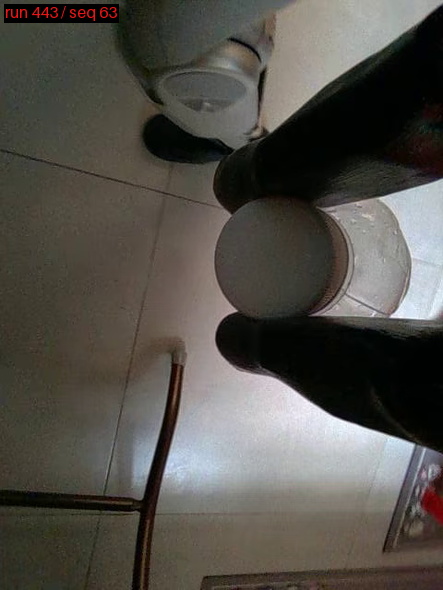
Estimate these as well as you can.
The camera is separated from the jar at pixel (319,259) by 78 mm.
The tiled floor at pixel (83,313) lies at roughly 596 mm from the camera.
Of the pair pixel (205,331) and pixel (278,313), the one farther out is pixel (205,331).
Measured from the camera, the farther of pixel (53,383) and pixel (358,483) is pixel (358,483).
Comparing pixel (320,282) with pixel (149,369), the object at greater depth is pixel (149,369).
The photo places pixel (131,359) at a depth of 635 mm.
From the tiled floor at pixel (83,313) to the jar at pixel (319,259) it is 573 mm.
